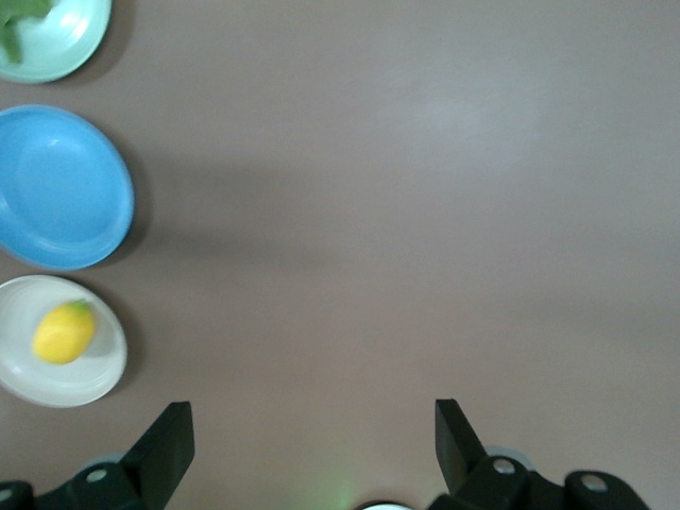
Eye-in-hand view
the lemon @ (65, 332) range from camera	513mm
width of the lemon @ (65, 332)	63mm
